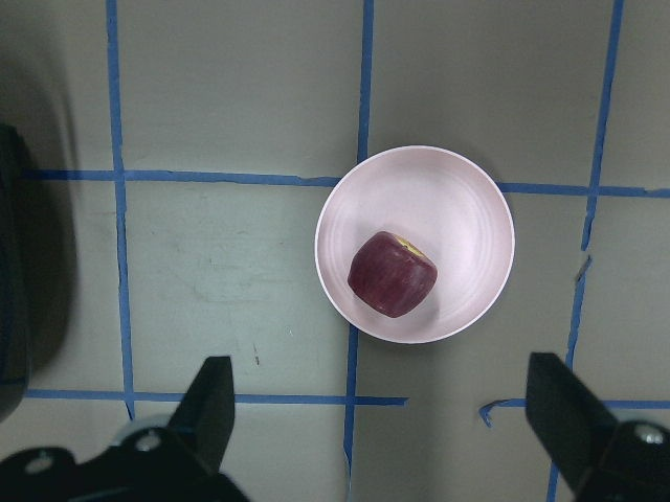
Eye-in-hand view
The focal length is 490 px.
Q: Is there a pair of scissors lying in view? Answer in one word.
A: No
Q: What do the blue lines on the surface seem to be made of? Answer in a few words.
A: Strips of adhesive tape
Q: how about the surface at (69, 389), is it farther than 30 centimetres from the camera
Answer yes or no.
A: yes
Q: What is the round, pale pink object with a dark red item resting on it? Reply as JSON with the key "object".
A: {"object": "plate or shallow bowl"}
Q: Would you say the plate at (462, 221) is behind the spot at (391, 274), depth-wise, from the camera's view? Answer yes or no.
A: yes
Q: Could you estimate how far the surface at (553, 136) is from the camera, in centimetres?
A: roughly 48.9 centimetres
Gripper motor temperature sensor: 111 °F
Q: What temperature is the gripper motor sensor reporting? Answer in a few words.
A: 111 °F
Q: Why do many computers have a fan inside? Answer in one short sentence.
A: The fan moves air to keep the parts from overheating.
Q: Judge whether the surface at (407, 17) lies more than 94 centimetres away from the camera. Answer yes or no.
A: no
